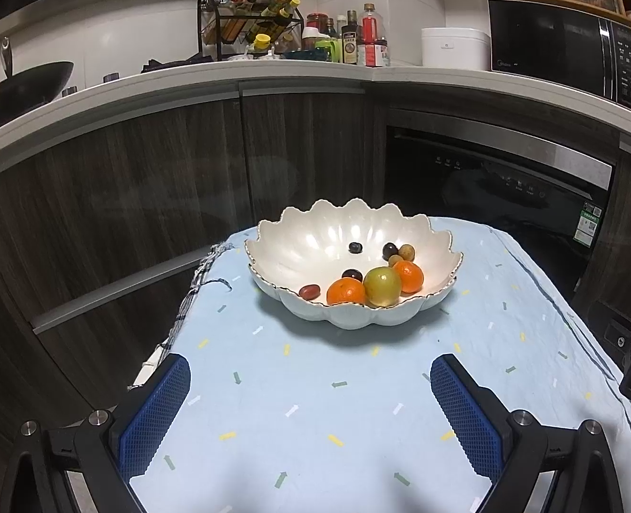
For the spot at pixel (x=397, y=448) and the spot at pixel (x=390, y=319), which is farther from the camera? spot at pixel (x=390, y=319)
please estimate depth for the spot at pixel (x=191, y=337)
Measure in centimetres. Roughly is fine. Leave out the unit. 31
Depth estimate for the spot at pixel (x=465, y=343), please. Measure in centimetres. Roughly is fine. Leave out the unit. 30
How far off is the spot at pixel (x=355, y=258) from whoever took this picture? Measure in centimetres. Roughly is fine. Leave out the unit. 45
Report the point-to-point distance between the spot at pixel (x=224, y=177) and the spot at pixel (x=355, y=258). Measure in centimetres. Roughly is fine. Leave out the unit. 33
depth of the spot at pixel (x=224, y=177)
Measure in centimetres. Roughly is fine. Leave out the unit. 58
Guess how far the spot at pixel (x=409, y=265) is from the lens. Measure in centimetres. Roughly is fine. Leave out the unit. 37
